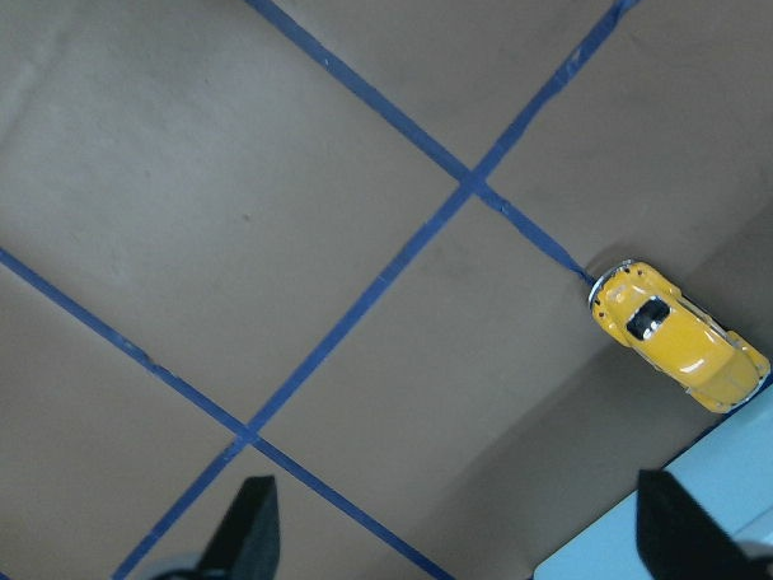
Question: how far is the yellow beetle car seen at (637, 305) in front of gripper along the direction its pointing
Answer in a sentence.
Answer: Depth-wise, along the approach, the yellow beetle car seen at (637, 305) lies in front of the fingers by 0.195 metres.

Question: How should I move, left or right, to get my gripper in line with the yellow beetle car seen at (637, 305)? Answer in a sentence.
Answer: With respect to the fingers, the yellow beetle car seen at (637, 305) is located on the right.

